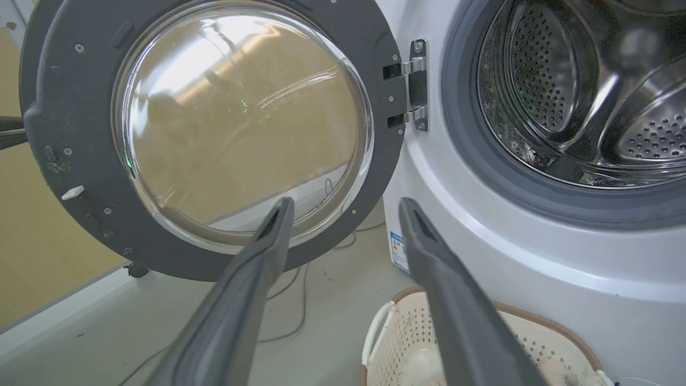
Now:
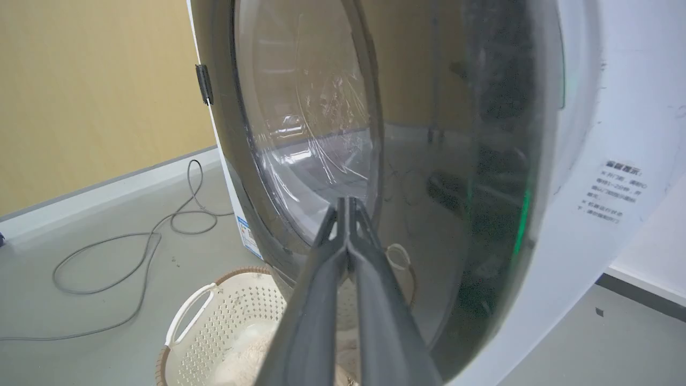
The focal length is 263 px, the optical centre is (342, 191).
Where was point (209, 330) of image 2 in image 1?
[388, 351]
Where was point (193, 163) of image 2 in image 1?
[327, 181]
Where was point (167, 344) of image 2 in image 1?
[364, 363]
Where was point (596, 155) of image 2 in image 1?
out of view
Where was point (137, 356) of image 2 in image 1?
[309, 367]
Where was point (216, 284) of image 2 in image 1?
[394, 302]
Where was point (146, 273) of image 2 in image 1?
[303, 285]
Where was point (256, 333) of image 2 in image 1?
[425, 358]
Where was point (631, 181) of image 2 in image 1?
out of view
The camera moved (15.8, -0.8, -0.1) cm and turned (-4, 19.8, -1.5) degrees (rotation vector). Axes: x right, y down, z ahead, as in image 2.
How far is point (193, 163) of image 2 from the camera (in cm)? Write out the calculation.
In image 1: (327, 181)
Lens distortion: small
With the camera's turn undone = (327, 181) rotated by (4, -19.8, 1.5) degrees = (230, 159)
Parallax in x = 230 − 193 = 37 px
Pixels from centre = 230 − 342 = -112 px
Depth = (focal length × move right − pixels from centre × move ahead) / parallax = (263 × 15.8 − (-112) × (-0.1)) / 37 = (4155.4 − 11.2) / 37 = 4144.2 / 37 = 112.0 cm
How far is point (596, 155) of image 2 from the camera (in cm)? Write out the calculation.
In image 1: out of view, so can't triangulate
Estimated depth ≈ 19.5 cm
